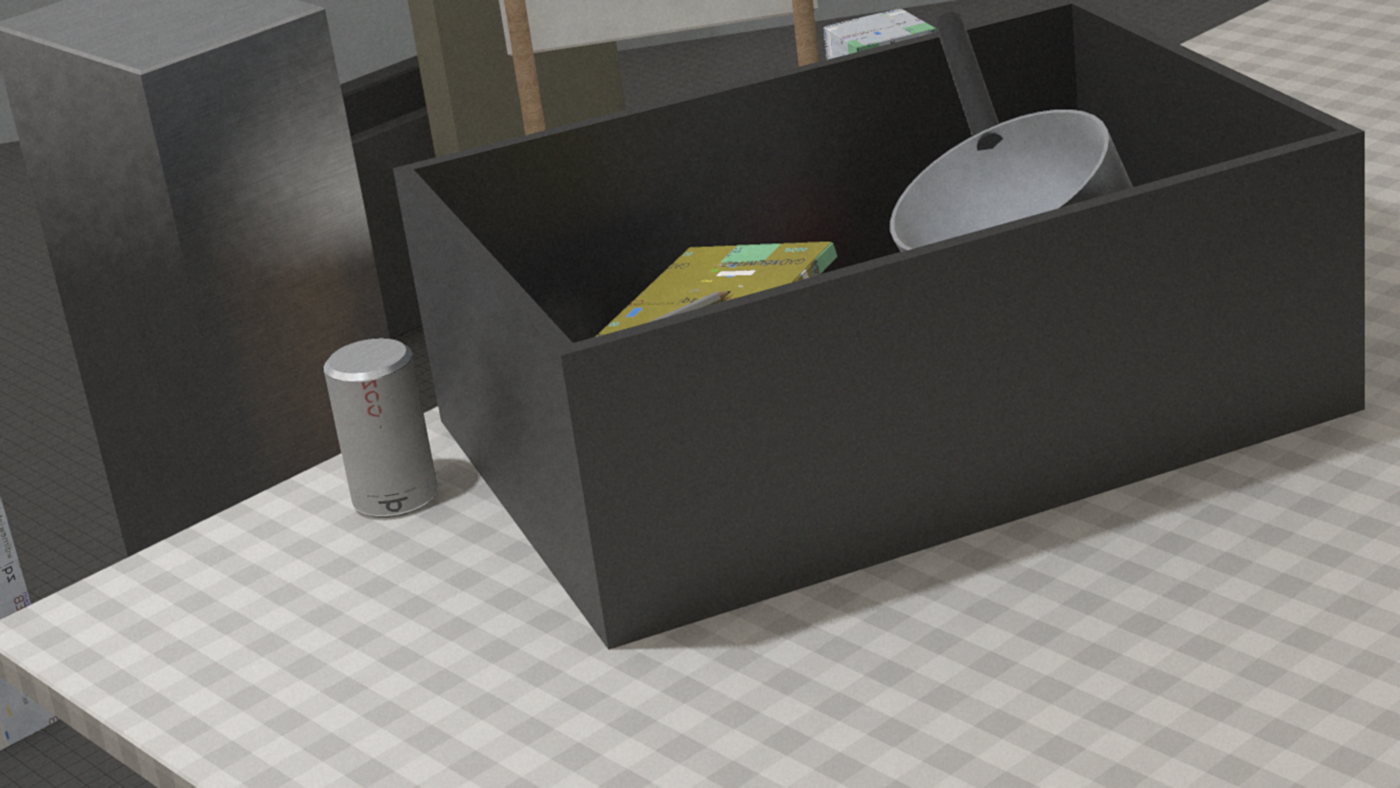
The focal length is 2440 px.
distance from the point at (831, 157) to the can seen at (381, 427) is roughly 45 cm
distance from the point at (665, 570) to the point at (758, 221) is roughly 46 cm
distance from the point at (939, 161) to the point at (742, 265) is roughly 17 cm
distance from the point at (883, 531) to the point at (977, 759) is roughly 25 cm
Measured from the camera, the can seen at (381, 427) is 180 cm away.
